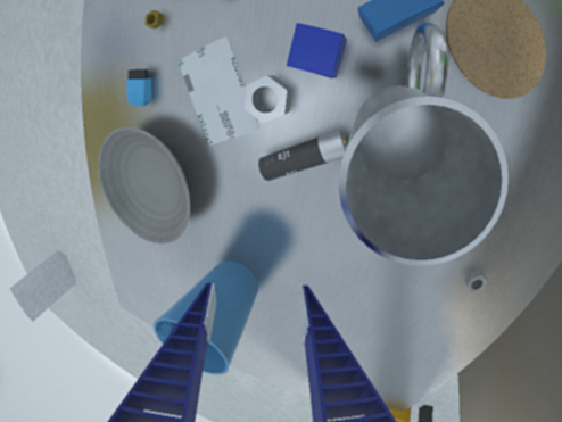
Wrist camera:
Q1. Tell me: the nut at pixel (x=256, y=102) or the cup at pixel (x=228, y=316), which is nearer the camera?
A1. the nut

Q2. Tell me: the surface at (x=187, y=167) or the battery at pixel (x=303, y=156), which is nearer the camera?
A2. the battery at pixel (x=303, y=156)

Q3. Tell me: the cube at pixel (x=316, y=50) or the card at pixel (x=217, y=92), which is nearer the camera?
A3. the cube

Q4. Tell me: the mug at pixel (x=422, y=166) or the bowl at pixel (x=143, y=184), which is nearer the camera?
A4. the mug

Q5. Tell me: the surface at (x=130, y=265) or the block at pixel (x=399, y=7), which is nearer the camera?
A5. the block at pixel (x=399, y=7)

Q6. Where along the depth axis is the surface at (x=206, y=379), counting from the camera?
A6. 2346 mm

